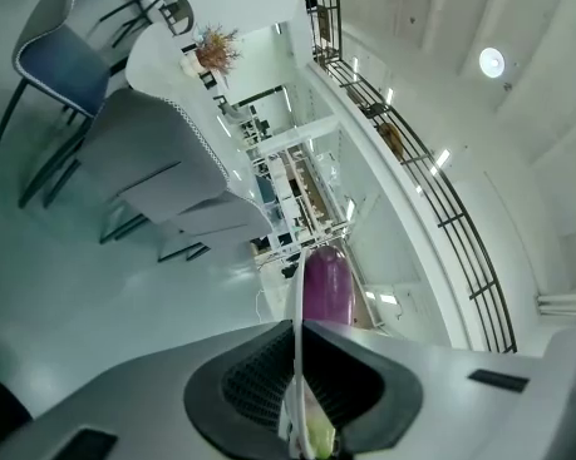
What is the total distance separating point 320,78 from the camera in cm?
423.2

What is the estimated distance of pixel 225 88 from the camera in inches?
63.00

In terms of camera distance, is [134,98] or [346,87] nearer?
[134,98]

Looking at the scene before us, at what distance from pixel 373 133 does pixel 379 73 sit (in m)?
5.202

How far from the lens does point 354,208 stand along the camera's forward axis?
5281mm

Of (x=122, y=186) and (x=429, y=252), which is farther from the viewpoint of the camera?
(x=429, y=252)

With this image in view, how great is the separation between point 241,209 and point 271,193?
91.2cm

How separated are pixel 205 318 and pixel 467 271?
412.8 centimetres

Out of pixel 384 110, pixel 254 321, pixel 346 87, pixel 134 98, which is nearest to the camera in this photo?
pixel 134 98

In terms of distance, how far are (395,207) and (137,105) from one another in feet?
11.282

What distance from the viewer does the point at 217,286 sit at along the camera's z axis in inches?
75.31

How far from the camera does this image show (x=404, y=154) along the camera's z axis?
12.170 ft

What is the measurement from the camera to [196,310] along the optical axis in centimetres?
142.4

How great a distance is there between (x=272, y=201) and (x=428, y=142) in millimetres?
6655

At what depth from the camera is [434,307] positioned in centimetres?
256.3

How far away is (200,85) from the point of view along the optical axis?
0.872 metres

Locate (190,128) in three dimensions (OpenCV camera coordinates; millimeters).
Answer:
(-243, -251, 409)

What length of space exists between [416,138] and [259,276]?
4419mm

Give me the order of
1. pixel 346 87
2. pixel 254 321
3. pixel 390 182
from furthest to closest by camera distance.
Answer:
pixel 346 87
pixel 390 182
pixel 254 321

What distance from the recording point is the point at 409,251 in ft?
9.652

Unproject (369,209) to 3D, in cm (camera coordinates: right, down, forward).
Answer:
(212.0, -52.5, 468.1)

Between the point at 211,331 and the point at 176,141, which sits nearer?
the point at 176,141

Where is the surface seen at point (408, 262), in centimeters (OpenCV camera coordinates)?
(259.9, 71.2, 365.4)
